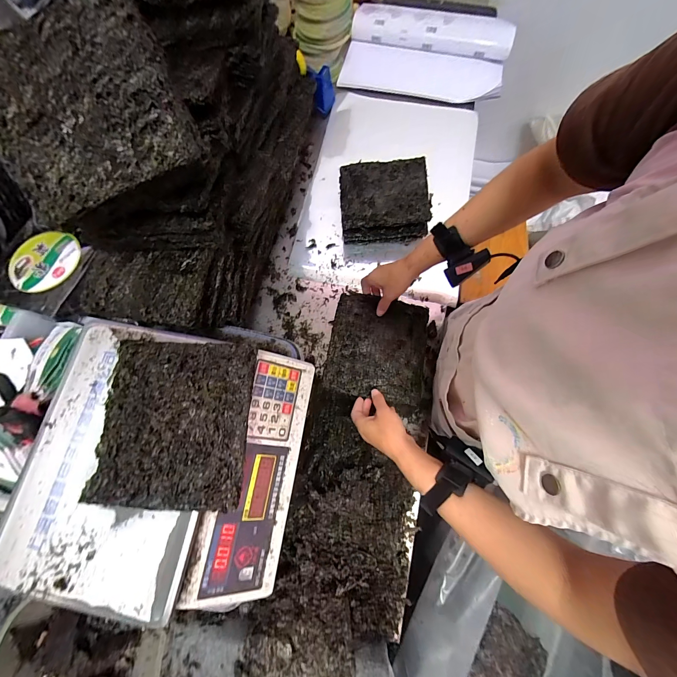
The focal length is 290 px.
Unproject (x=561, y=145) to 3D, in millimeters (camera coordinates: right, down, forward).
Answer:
(218, -188, 287)

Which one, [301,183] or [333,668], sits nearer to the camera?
[333,668]

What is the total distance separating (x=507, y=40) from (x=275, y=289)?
1106 millimetres

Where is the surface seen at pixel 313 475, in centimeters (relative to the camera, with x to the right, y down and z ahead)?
(-4.8, 26.4, 56.7)

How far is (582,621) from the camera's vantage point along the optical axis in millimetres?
258

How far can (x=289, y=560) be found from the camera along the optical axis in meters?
0.522

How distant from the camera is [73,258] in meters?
0.587

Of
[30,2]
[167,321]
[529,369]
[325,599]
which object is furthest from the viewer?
[30,2]

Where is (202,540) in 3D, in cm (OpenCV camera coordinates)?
(-16.9, 25.1, 36.5)

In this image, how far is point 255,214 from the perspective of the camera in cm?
53.4

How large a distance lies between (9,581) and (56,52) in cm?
58.6

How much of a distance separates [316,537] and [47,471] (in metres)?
0.423

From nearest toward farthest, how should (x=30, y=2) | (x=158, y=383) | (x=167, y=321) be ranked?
1. (x=158, y=383)
2. (x=167, y=321)
3. (x=30, y=2)

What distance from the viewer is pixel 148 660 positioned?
49.0 centimetres

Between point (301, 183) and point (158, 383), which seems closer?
point (158, 383)

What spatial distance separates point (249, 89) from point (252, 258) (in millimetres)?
305

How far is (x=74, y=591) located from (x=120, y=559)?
0.056 meters

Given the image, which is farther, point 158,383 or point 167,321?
point 167,321

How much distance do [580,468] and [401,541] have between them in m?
0.491

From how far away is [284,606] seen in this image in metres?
0.521

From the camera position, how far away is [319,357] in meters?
0.685

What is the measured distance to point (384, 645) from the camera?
52.2 centimetres

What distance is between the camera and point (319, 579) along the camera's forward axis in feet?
1.793
